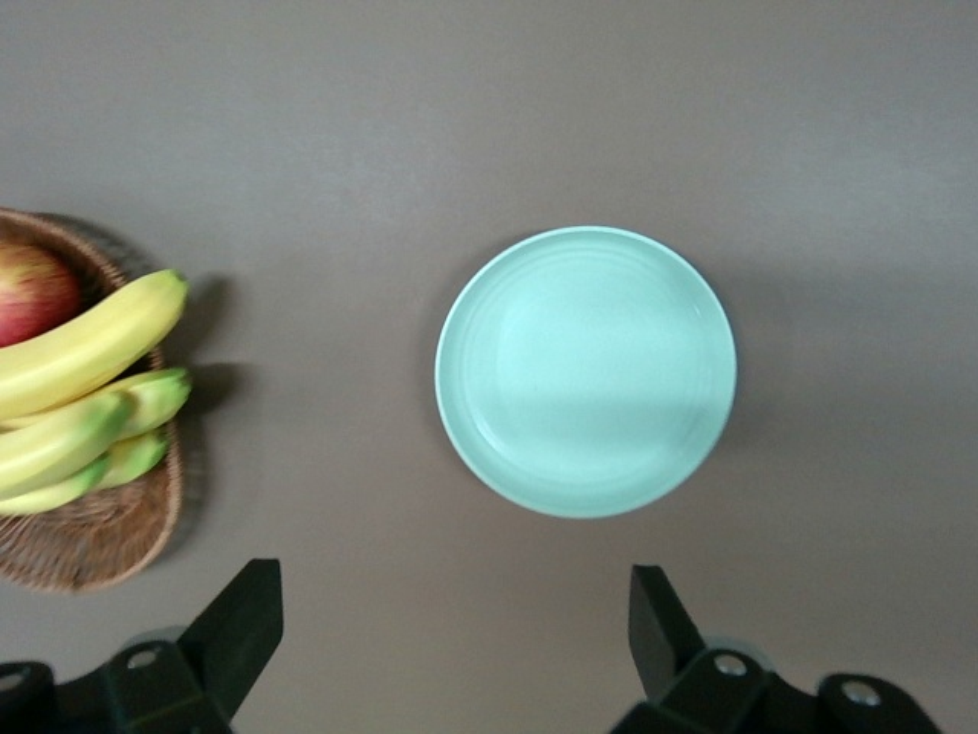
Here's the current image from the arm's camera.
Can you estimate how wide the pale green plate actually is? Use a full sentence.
The real-world width of the pale green plate is close to 19.9 cm.
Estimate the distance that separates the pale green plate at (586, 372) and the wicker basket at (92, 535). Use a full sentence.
Going straight from the pale green plate to the wicker basket covers 39.9 cm.
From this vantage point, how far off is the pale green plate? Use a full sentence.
The pale green plate lies at roughly 41.6 cm from the camera.
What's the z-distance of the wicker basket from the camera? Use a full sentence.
The wicker basket sits 45.6 cm from the camera.
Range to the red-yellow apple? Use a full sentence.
The red-yellow apple appears at a camera distance of 35.9 cm.
